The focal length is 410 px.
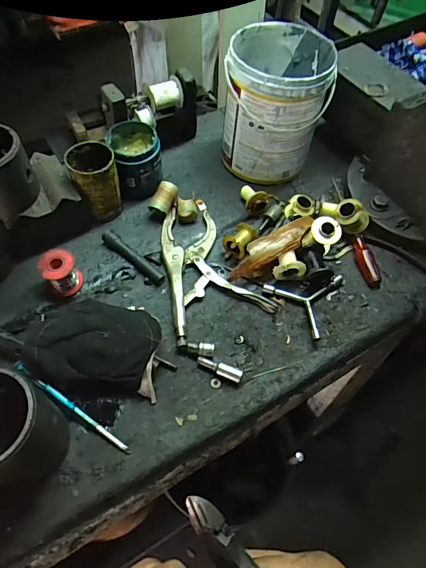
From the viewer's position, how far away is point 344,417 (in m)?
1.329

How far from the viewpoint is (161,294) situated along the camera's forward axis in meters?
0.647

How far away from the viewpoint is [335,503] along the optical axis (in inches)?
48.32

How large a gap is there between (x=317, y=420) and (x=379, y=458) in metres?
0.292

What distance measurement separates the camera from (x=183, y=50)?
1.192 m

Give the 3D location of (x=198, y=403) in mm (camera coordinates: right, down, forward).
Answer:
(-20, 167, 564)

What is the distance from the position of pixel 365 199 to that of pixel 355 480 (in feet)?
3.163

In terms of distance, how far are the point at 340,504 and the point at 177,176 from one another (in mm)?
1084

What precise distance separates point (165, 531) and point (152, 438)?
0.667 metres

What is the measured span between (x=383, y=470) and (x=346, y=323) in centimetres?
92.2

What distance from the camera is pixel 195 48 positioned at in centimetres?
119.8

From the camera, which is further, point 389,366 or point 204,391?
point 389,366

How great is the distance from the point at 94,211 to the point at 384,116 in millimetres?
496

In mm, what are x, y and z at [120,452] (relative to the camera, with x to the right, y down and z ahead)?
(-121, 219, 527)

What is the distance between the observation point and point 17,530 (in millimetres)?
481

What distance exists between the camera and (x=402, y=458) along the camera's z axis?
1311 mm

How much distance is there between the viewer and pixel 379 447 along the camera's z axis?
4.324 ft

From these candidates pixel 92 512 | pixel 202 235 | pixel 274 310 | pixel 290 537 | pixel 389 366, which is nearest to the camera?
pixel 92 512

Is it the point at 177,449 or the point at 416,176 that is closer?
the point at 177,449

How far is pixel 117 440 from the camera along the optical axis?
531 millimetres

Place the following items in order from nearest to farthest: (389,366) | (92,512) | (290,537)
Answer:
(92,512)
(290,537)
(389,366)

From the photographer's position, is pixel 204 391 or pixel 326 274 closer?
pixel 204 391

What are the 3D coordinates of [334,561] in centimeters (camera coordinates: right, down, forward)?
(7.8, 17.8, 26.0)
